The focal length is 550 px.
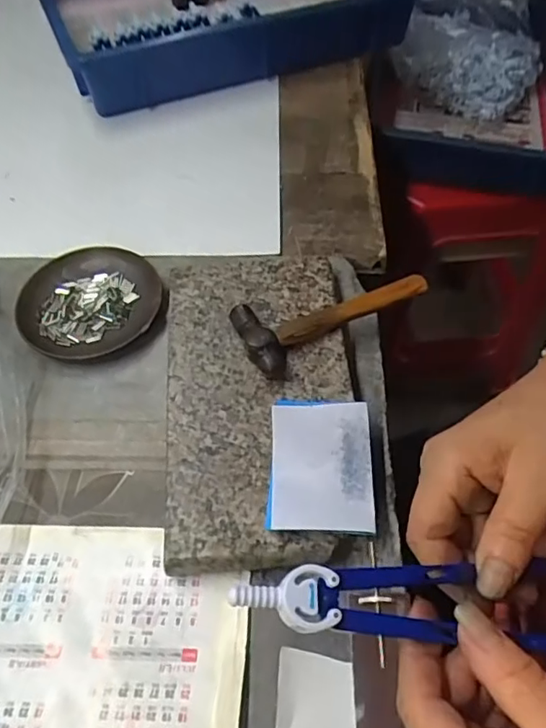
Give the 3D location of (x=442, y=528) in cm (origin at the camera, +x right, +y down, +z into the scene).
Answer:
(7.7, 7.5, 25.1)

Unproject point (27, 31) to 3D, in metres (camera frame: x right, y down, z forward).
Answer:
(-0.337, -0.456, 0.757)

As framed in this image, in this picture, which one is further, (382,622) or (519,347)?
(519,347)

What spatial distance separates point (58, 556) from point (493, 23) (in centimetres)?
95.6

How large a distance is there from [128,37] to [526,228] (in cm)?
60.9

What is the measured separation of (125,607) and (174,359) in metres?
0.17

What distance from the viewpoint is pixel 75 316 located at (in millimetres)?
463

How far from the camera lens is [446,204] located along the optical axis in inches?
29.40

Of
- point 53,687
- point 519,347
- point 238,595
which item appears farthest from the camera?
point 519,347

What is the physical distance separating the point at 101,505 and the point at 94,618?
7.2cm

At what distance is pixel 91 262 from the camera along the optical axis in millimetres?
496

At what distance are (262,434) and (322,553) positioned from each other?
0.09 m

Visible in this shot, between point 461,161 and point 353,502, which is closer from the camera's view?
point 353,502

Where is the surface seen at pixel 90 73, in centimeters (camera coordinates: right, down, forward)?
(-20.0, -31.9, 60.7)

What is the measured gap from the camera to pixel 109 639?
1.088 ft

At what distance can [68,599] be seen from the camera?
34.6 cm

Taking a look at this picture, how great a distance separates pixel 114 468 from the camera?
1.299ft

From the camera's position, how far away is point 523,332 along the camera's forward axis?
99.3cm

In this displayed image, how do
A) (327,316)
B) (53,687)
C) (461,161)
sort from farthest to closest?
(461,161), (327,316), (53,687)

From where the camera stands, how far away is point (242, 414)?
0.39m

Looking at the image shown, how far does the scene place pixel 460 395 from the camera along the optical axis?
1.17 meters

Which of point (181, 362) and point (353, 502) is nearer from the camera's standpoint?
point (353, 502)

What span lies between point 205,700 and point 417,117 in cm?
82.4
